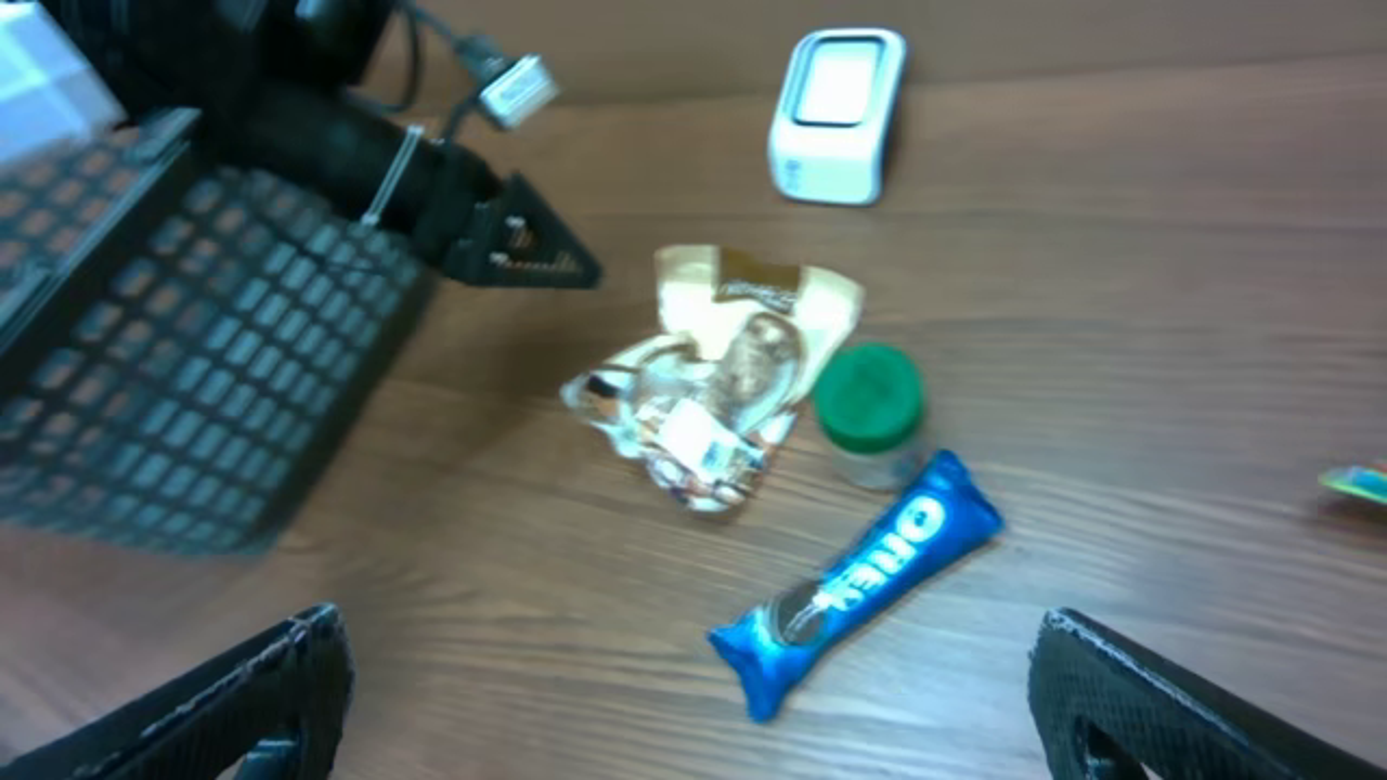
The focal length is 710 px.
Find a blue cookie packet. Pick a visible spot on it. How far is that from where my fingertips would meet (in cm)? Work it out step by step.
Where the fingertips would meet: at (685, 644), depth: about 9.5 cm
Blue cookie packet: at (941, 521), depth: about 41.2 cm
Ahead = object depth - fingertip depth = 41.2 - 9.5 = 31.7 cm
Right of the fingertips: about 15.0 cm
Down from the fingertips: about 4.4 cm
Straight-line distance = sqrt(ahead^2 + right^2 + down^2) = sqrt(31.7^2 + 15.0^2 + 4.4^2) = 35.3 cm
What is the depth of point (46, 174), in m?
0.617
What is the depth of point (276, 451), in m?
0.589
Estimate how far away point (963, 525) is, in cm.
41.2
